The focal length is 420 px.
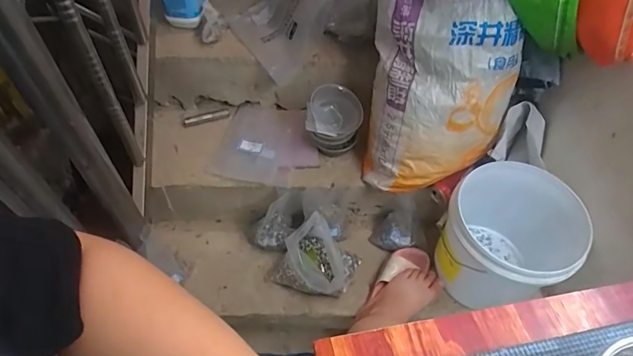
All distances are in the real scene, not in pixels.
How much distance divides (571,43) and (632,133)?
20.3cm

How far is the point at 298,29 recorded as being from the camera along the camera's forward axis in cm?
105.2

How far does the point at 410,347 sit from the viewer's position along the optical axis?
0.337 metres

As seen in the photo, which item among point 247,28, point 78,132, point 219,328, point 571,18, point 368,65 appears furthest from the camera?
point 247,28

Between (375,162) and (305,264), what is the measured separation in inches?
11.49

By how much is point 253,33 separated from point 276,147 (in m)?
0.336

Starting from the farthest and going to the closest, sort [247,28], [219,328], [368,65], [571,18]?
[247,28], [368,65], [571,18], [219,328]

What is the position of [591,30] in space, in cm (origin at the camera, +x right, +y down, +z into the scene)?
(46.8, -25.2, 71.5)

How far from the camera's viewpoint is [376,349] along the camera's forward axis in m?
0.335

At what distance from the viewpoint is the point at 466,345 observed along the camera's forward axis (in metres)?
0.339

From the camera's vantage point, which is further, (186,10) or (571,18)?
(186,10)

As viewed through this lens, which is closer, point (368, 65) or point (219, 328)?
point (219, 328)

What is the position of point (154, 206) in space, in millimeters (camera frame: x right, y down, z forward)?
(-413, 72, 1072)

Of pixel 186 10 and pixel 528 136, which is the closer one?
pixel 528 136

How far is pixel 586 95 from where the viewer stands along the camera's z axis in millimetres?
886

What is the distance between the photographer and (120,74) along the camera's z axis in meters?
0.896

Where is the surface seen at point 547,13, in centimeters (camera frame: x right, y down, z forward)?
(38.9, -27.8, 70.7)

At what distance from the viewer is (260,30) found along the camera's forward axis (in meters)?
1.187

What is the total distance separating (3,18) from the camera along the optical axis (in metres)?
0.481

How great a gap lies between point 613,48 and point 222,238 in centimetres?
92.5

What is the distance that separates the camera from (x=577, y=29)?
74.4 centimetres

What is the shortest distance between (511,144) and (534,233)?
9.46 inches

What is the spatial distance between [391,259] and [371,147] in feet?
0.927
